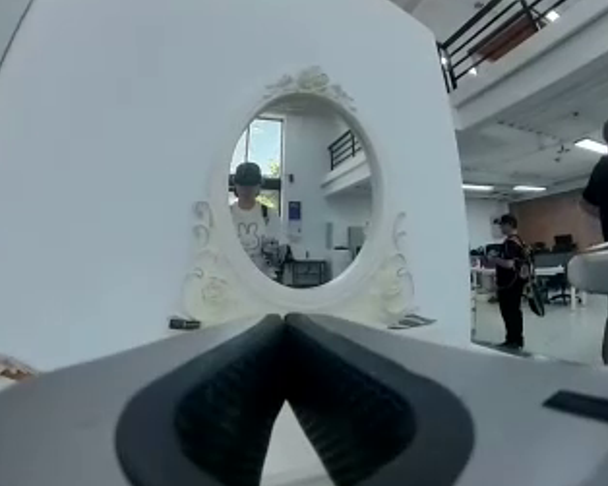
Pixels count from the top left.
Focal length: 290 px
i need the depth for pixel (217, 8)
about 29.2 inches

Can you tell if pixel (229, 70) is more than 50 inches away from the camera?
nope

If I'm looking through this camera, how far away is pixel (289, 144)?
about 32.6 inches

From this vantage point, how far off is pixel (293, 91)?
about 30.7 inches

In three-dimensional space, how far apart are pixel (86, 151) and pixel (293, 91)?
about 24.5 inches

